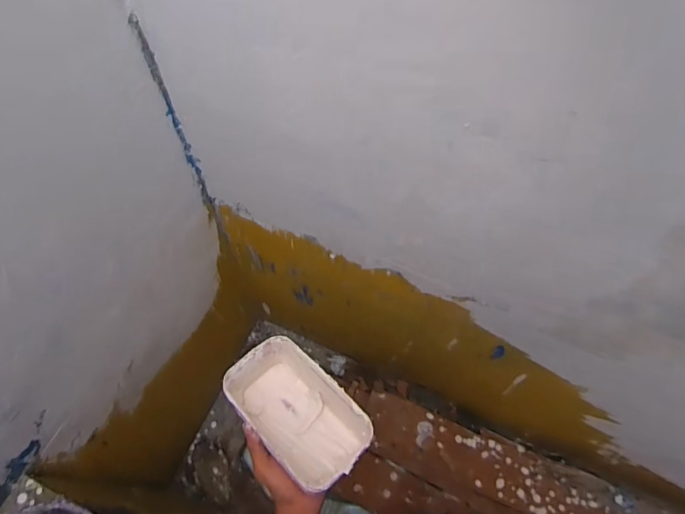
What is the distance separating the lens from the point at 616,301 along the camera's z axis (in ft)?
2.39

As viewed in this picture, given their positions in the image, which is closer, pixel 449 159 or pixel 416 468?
pixel 449 159

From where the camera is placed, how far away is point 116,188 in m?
0.75

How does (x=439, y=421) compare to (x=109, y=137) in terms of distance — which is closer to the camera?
(x=109, y=137)

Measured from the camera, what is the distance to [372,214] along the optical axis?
0.81 metres

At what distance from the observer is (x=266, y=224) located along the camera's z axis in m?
1.01

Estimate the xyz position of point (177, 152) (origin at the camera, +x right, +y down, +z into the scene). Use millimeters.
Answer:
(-314, -199, 850)

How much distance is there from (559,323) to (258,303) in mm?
950

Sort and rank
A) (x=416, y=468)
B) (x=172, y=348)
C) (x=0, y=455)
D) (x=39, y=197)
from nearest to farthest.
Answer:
(x=39, y=197) → (x=0, y=455) → (x=172, y=348) → (x=416, y=468)

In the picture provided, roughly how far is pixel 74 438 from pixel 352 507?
863 mm

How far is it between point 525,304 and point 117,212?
2.493 feet

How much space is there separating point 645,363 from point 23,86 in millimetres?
1136

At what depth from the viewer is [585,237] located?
63.9cm

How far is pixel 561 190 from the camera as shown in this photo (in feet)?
1.99

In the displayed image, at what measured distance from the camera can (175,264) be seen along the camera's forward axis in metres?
1.00

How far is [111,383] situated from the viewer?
920 mm

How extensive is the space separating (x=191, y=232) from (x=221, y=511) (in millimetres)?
894

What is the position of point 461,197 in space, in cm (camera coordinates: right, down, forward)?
(17.4, -8.7, 67.6)

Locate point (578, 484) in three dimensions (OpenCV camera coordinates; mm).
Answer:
(776, 750, 1520)

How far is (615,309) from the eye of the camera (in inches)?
29.49

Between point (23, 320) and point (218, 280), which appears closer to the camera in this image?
point (23, 320)

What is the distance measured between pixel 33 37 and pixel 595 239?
774 mm

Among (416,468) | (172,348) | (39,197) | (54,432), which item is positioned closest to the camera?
(39,197)
